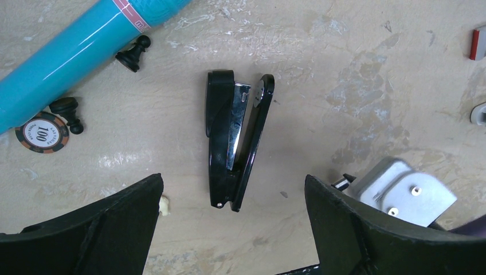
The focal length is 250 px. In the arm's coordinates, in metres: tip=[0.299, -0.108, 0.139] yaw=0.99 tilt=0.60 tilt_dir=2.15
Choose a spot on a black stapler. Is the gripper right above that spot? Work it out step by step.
Black stapler: at (235, 144)
Going straight down, the gripper lands at: (210, 134)
Offset right in the picture ≈ 0.025 m
Offset up in the picture ≈ -0.013 m
Picture right, in the arm's axes = (cos(yaw), sin(yaw)) = (cos(0.99), sin(0.99)) = (0.549, 0.836)
Picture up, in the arm's axes = (-sin(yaw), cos(yaw)) = (-0.836, 0.549)
Move = offset right × picture right + offset up × picture up = 0.025 × (0.549, 0.836) + (-0.013) × (-0.836, 0.549) = (0.025, 0.014) m
New position = tip + move = (0.299, -0.108) + (0.025, 0.014) = (0.324, -0.094) m
Length of the move = √(0.025² + 0.014²) = 0.029 m
Lined up (within 0.02 m)? 0.029 ≥ 0.02, so no
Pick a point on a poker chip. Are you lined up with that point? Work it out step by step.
Poker chip: at (41, 133)
Going straight down, the gripper lands at: (210, 134)
Offset right in the picture ≈ -0.151 m
Offset up in the picture ≈ 0.005 m
Picture right, in the arm's axes = (cos(yaw), sin(yaw)) = (cos(0.99), sin(0.99)) = (0.549, 0.836)
Picture up, in the arm's axes = (-sin(yaw), cos(yaw)) = (-0.836, 0.549)
Move = offset right × picture right + offset up × picture up = -0.151 × (0.549, 0.836) + 0.005 × (-0.836, 0.549) = (-0.087, -0.123) m
New position = tip + move = (0.299, -0.108) + (-0.087, -0.123) = (0.212, -0.231) m
Length of the move = √((-0.087)² + (-0.123)²) = 0.151 m
Lined up (within 0.02 m)? 0.151 ≥ 0.02, so no
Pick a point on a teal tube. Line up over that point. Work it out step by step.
Teal tube: at (74, 51)
Going straight down, the gripper lands at: (210, 134)
Offset right in the picture ≈ -0.102 m
Offset up in the picture ≈ 0.075 m
Picture right, in the arm's axes = (cos(yaw), sin(yaw)) = (cos(0.99), sin(0.99)) = (0.549, 0.836)
Picture up, in the arm's axes = (-sin(yaw), cos(yaw)) = (-0.836, 0.549)
Move = offset right × picture right + offset up × picture up = -0.102 × (0.549, 0.836) + 0.075 × (-0.836, 0.549) = (-0.119, -0.044) m
New position = tip + move = (0.299, -0.108) + (-0.119, -0.044) = (0.180, -0.152) m
Length of the move = √((-0.119)² + (-0.044)²) = 0.127 m
Lined up before moving (within 0.02 m)? 0.127 ≥ 0.02, so no
